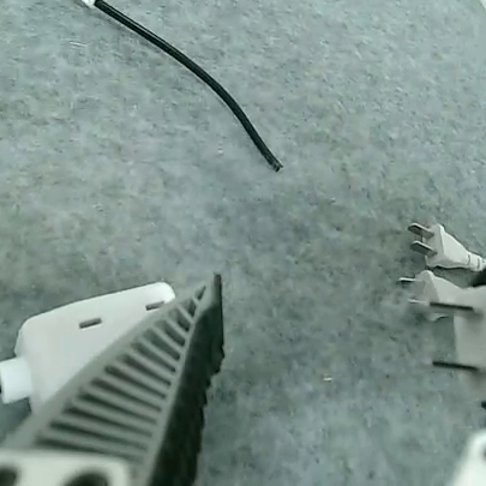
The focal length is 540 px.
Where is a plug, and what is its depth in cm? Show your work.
Pixel: (442, 251)
Endpoints: (409, 226), (463, 268)
Size in the image = sqrt((463 - 409)**2 + (268 - 226)**2) = 68 px
Real size ~ 3.8 cm
Depth = focal length * real size / size in the image = 540 * 3.8 / 68 = 30.2 cm
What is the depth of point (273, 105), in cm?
31.9
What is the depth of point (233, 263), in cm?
23.3
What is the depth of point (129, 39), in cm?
28.9
